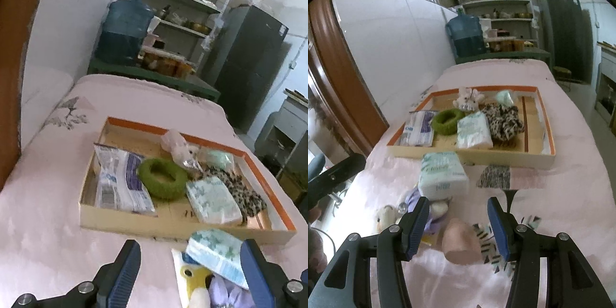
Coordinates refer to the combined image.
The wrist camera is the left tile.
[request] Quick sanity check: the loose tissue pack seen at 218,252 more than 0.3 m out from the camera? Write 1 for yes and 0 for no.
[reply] 0
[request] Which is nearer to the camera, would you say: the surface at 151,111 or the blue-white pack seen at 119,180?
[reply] blue-white pack seen at 119,180
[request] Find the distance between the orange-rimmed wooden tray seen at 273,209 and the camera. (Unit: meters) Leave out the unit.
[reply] 0.32
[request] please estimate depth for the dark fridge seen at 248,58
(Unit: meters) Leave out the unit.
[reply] 2.10
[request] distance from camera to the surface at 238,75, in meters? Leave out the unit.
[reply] 2.20
